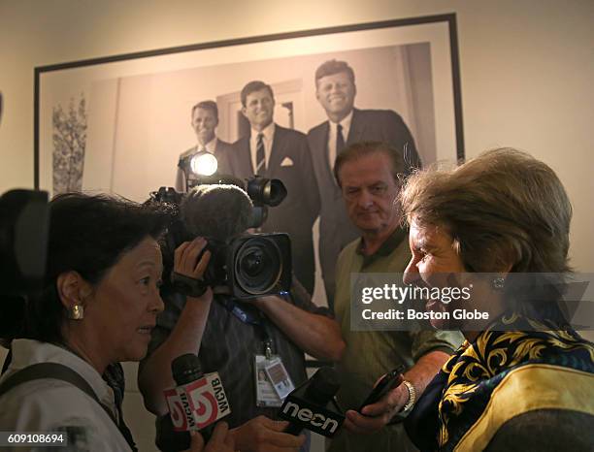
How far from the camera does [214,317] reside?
4.10 feet

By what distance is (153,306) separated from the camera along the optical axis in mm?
1091

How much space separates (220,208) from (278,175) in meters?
0.47

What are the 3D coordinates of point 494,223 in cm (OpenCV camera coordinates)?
(36, 0, 107)

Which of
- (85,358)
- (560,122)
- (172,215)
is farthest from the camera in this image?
(560,122)

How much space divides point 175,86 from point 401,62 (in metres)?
0.66

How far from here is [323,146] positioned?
1666 millimetres

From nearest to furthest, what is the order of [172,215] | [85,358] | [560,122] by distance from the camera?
1. [85,358]
2. [172,215]
3. [560,122]

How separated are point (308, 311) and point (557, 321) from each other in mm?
583

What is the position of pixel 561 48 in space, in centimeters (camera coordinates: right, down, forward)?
(68, -45, 151)

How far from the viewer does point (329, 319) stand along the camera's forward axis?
1451 mm

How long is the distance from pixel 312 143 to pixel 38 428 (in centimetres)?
105

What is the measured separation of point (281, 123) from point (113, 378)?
0.87 m

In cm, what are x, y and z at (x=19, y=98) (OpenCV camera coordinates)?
(-70, -32, 148)

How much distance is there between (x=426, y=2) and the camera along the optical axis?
1.69m

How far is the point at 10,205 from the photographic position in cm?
71

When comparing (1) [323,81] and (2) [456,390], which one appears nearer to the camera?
(2) [456,390]

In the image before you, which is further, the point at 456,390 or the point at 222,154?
the point at 222,154

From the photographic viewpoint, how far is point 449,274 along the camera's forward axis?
1155 millimetres

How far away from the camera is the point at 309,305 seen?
1491 mm

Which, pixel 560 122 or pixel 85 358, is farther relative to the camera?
pixel 560 122

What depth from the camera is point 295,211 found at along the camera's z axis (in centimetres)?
160

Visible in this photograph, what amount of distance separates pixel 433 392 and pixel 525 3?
1056mm
